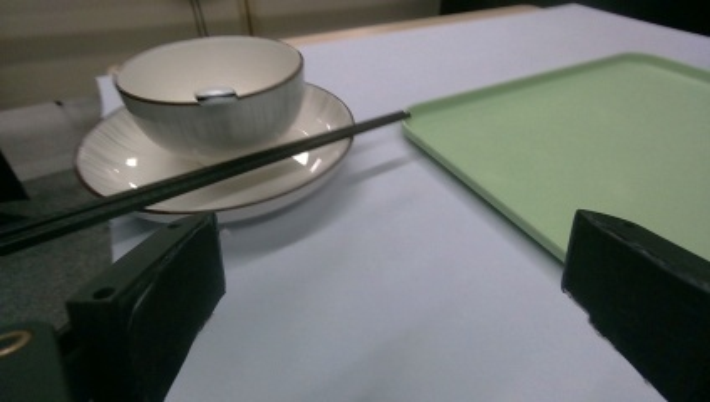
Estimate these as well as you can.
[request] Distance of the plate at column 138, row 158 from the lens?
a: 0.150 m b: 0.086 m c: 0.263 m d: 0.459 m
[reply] c
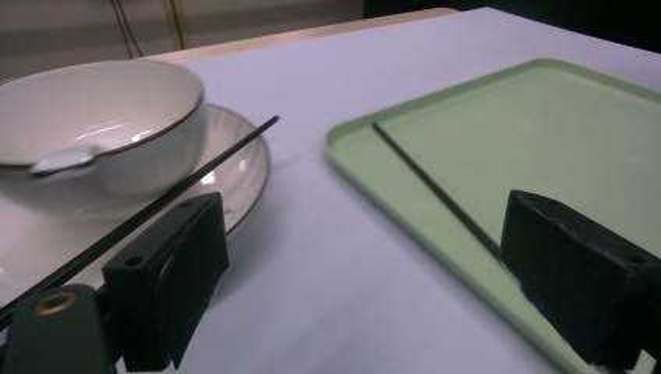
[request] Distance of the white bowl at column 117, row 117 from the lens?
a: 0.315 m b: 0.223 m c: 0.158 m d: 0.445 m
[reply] b
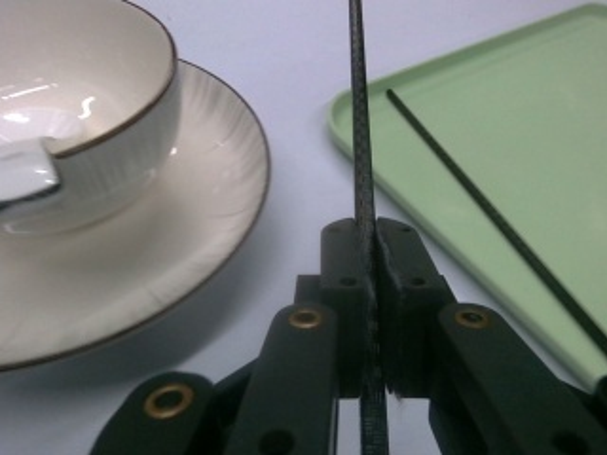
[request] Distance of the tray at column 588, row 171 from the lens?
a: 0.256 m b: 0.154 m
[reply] a
